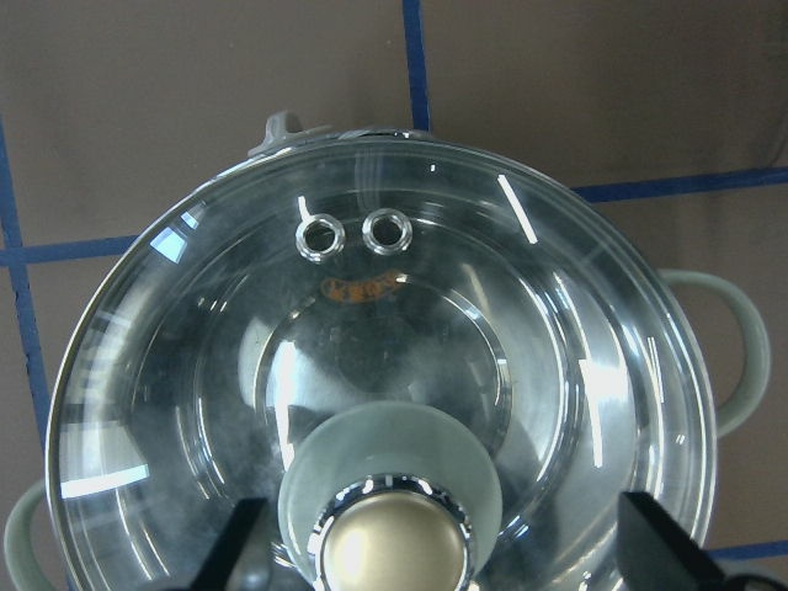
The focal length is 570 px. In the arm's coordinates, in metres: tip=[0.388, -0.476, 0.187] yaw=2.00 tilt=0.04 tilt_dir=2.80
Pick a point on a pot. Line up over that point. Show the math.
Pot: pixel (371, 317)
Spot straight below the gripper: (440, 505)
Offset right in the image ~ -0.020 m
Offset up in the image ~ 0.044 m
Image right, in the arm's axes = (cos(yaw), sin(yaw)) = (cos(2.00), sin(2.00)) = (-0.416, 0.909)
Image up, in the arm's axes = (-sin(yaw), cos(yaw)) = (-0.909, -0.416)
Move = offset right * image right + offset up * image up = -0.020 * (-0.416, 0.909) + 0.044 * (-0.909, -0.416) = (-0.032, -0.036) m
Goal = tip + move = (0.388, -0.476) + (-0.032, -0.036) = (0.356, -0.512) m
Distance to move = sqrt((-0.032)**2 + (-0.036)**2) = 0.048 m
Already lined up (within 0.02 m)? 0.048 >= 0.02, so no
